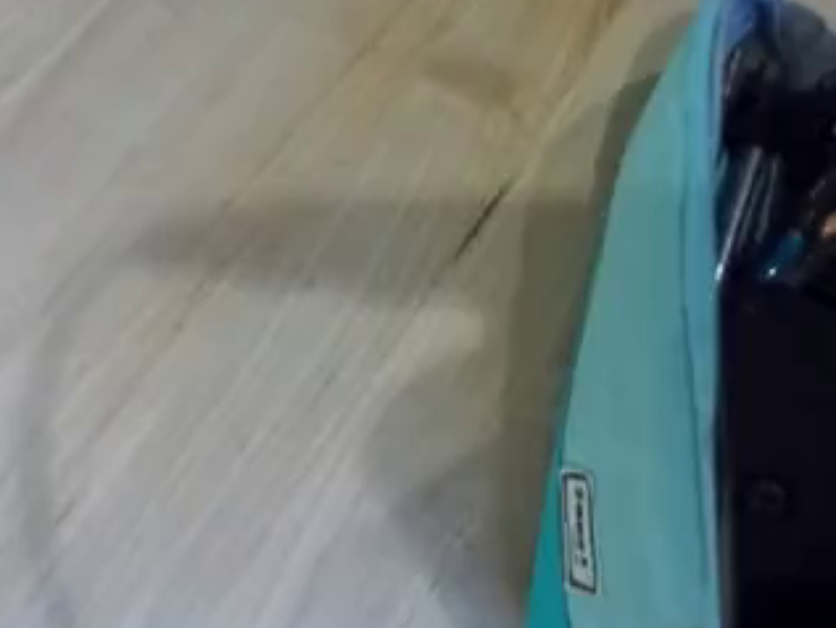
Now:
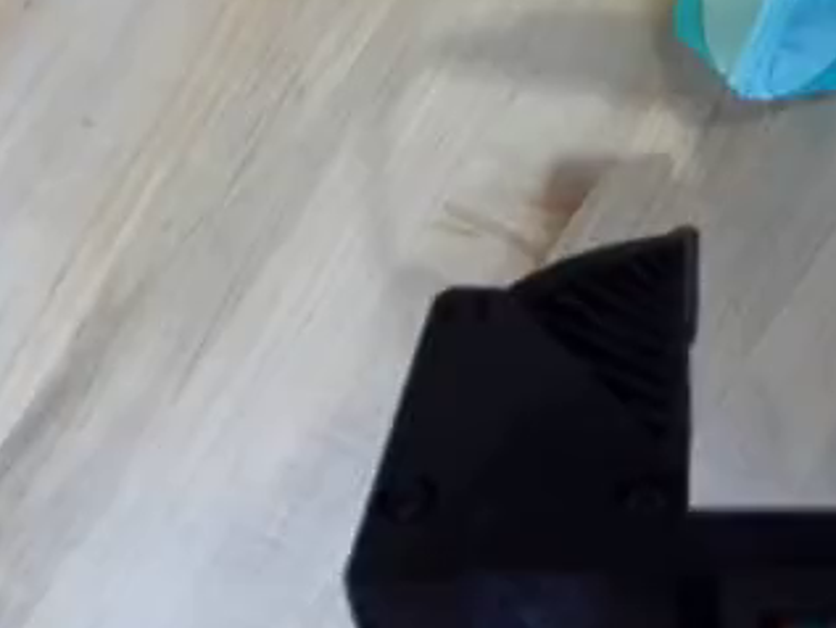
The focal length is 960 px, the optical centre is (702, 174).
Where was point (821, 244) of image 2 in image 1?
out of view
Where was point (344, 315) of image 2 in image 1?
out of view
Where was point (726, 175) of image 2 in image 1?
out of view
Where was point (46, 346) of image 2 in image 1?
out of view
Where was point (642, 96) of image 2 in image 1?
out of view
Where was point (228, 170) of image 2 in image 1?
out of view
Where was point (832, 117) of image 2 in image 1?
out of view
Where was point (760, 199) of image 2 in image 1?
out of view
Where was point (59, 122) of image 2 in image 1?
out of view
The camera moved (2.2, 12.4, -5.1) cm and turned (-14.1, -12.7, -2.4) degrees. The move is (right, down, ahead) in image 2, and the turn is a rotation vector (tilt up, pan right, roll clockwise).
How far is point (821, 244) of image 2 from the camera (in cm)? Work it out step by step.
In image 1: out of view, so can't triangulate
Depth ≈ 39.6 cm
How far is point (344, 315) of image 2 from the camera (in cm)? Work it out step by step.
In image 1: out of view, so can't triangulate
Depth ≈ 38.7 cm
